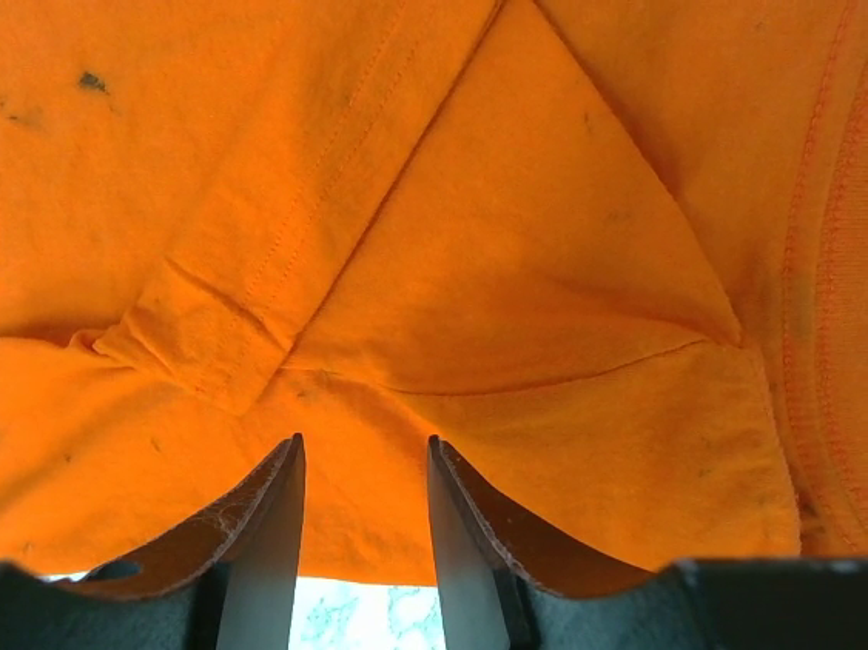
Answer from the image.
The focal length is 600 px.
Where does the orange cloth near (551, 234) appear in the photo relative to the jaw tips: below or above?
The orange cloth near (551, 234) appears above the jaw tips in the photo.
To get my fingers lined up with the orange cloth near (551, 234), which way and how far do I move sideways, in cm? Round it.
5 cm right, approximately.
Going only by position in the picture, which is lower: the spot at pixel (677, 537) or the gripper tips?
In the picture, the spot at pixel (677, 537) appears lower than the gripper tips.
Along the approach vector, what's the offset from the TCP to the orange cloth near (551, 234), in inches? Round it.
2 in forward.
